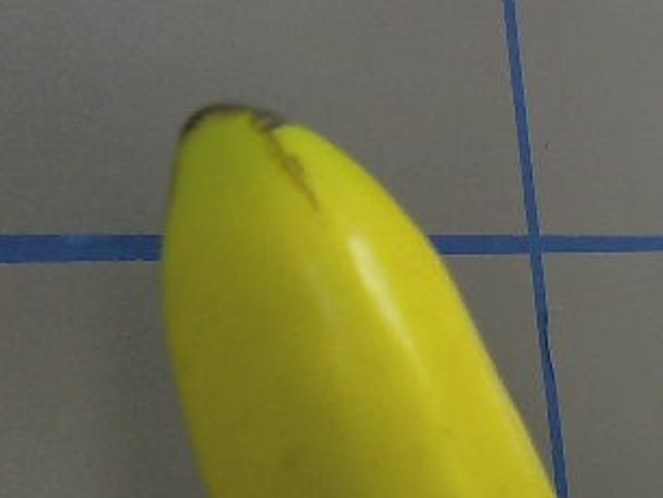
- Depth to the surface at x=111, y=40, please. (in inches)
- 16 inches
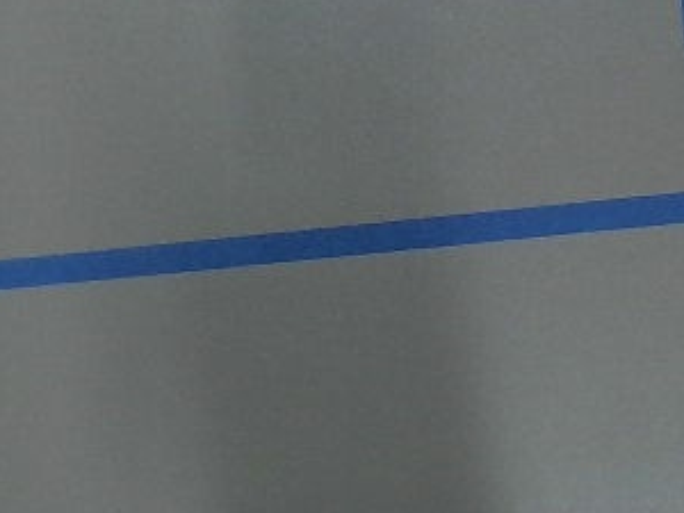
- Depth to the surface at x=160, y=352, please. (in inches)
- 14 inches
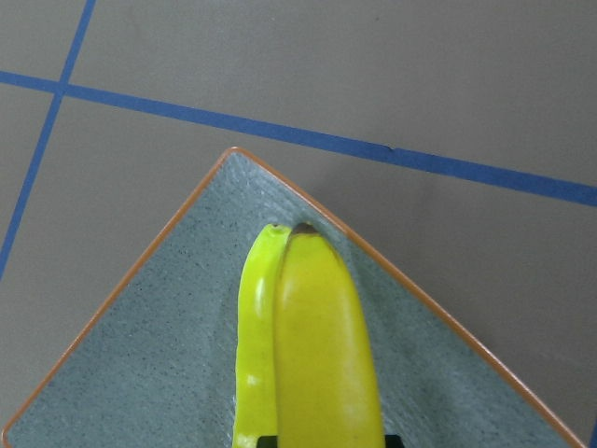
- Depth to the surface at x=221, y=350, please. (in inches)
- 9 inches
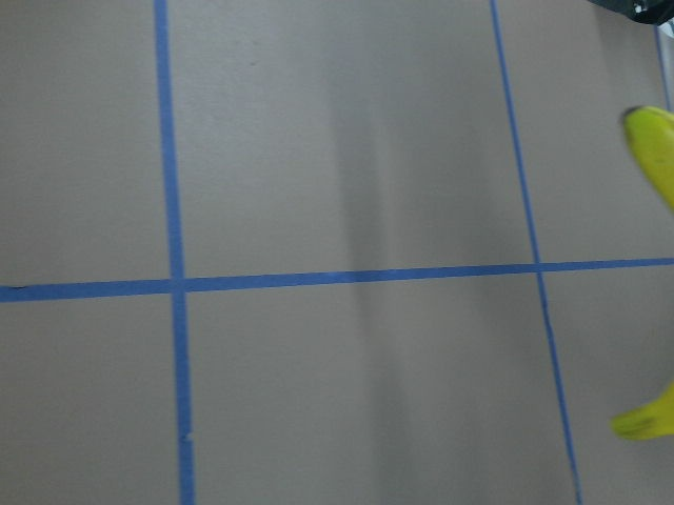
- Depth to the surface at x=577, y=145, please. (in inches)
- 25 inches
